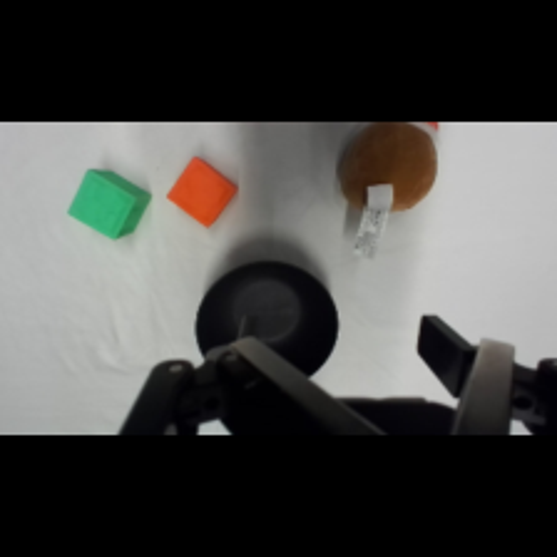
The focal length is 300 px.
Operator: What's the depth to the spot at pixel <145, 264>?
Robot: About 40.0 centimetres
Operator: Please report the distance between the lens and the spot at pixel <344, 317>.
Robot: About 43.9 centimetres
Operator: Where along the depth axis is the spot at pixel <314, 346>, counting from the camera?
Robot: About 41.3 centimetres
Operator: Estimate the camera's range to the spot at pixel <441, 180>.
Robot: About 39.0 centimetres
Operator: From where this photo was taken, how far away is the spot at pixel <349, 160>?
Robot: About 32.6 centimetres
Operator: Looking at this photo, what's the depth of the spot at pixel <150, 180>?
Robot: About 37.0 centimetres
